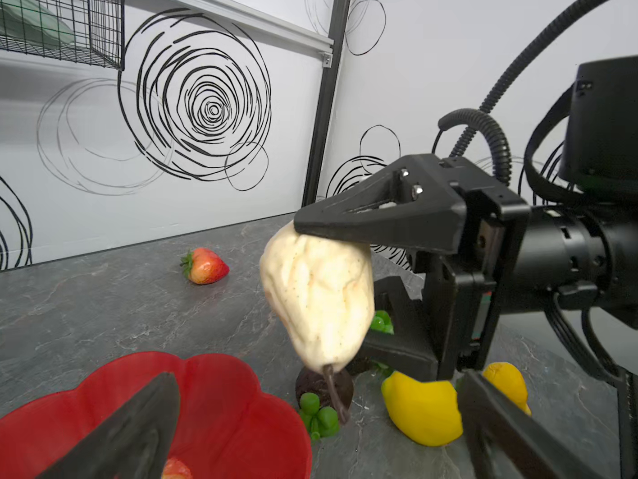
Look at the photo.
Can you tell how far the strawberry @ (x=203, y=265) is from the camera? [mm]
481 millimetres
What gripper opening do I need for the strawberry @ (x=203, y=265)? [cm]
6.2 centimetres
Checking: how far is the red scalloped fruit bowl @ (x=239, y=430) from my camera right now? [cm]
28.2 centimetres
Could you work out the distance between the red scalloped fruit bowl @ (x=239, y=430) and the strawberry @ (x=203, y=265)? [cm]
25.3 centimetres
